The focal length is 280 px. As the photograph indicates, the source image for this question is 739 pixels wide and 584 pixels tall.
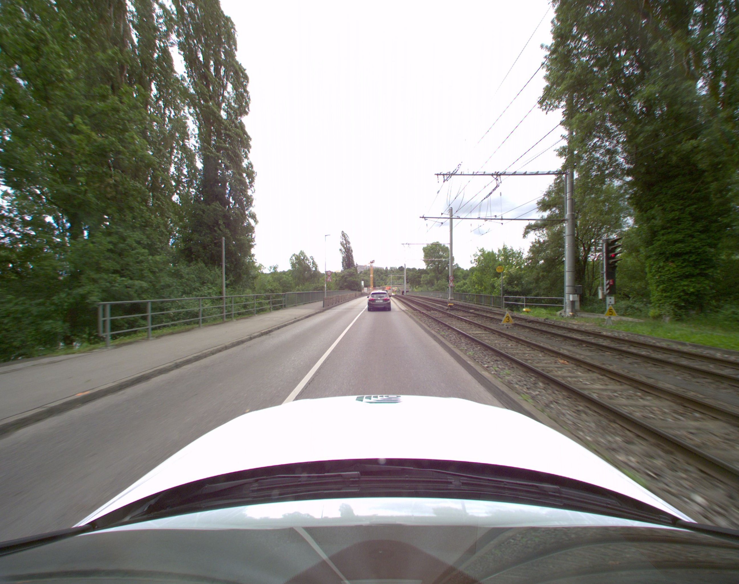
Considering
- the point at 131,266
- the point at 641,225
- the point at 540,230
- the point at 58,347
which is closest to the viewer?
the point at 58,347

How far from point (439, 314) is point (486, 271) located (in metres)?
11.2

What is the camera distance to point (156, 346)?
7.59 metres

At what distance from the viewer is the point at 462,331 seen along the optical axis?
9.84 meters

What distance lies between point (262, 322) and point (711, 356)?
14587 mm

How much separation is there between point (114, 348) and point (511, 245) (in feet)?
91.1

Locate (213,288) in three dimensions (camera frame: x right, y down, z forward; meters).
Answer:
(-8.56, -0.11, 14.70)

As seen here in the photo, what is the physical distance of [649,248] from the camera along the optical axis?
470 inches

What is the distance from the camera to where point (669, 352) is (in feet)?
23.7

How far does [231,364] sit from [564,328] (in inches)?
478

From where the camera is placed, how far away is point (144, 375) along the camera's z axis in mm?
5117

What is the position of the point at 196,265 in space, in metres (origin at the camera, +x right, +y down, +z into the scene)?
(-11.42, -1.59, 17.70)

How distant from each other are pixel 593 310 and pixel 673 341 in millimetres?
9396

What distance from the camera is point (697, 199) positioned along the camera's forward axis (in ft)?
36.1

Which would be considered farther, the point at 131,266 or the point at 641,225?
the point at 641,225

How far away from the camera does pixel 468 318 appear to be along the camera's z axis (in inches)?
600

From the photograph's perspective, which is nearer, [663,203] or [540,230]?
[663,203]

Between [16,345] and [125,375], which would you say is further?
[16,345]

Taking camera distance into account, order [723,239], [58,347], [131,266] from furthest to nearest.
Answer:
[723,239], [131,266], [58,347]

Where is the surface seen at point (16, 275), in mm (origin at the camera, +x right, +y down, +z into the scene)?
(-17471, -740, 13502)

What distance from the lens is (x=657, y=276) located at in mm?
11890

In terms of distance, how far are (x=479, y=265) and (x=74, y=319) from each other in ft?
94.7

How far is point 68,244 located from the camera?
9425 mm
